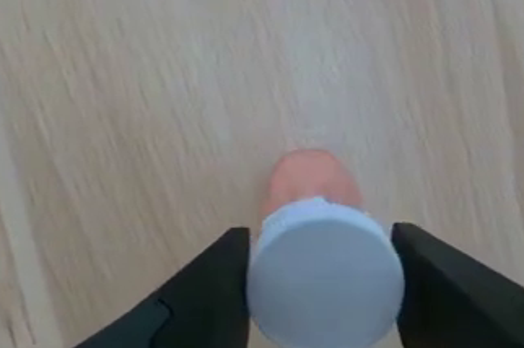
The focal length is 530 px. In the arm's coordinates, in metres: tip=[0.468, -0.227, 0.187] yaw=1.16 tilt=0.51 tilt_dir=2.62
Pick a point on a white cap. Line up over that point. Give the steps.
White cap: at (324, 270)
Spot straight below the gripper: (320, 249)
Gap right in the picture ≈ -0.003 m
Gap up in the picture ≈ -0.003 m
Picture right, in the arm's axes = (cos(yaw), sin(yaw)) = (cos(1.16), sin(1.16)) = (0.399, 0.917)
Picture up, in the arm's axes = (-sin(yaw), cos(yaw)) = (-0.917, 0.399)
Move = gap right × picture right + gap up × picture up = -0.003 × (0.399, 0.917) + (-0.003) × (-0.917, 0.399) = (0.002, -0.004) m
Target = tip + move = (0.468, -0.227) + (0.002, -0.004) = (0.470, -0.231) m
Length of the move = √(0.002² + (-0.004)²) = 0.004 m
Lined up before moving (within 0.02 m)? 0.004 < 0.02, so yes
